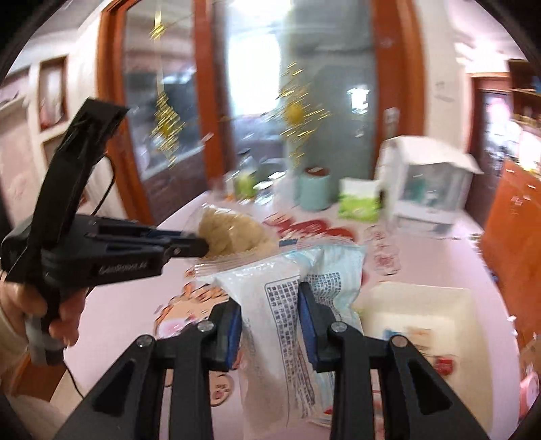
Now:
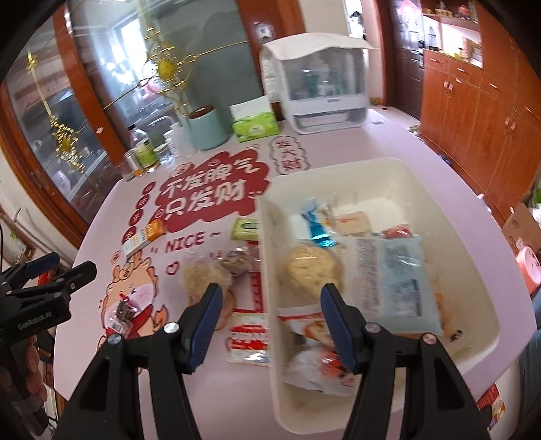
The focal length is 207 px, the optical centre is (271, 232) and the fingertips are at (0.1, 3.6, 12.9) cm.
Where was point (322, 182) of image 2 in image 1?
[413, 296]
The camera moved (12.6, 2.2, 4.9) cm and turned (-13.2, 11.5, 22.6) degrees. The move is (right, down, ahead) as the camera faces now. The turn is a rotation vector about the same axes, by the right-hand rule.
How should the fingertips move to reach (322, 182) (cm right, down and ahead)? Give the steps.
In image 1: (413, 296)
Lens distortion: too large to triangulate
Estimated depth ≈ 30.7 cm
Right of the camera ≈ 7.9 cm
Down from the camera ≈ -7.8 cm
From the fingertips = (right, down, depth) - fingertips = (7.9, -7.8, 30.7) - (0.1, 3.6, 12.9) = (7.8, -11.4, 17.8) cm
Between the fingers? no
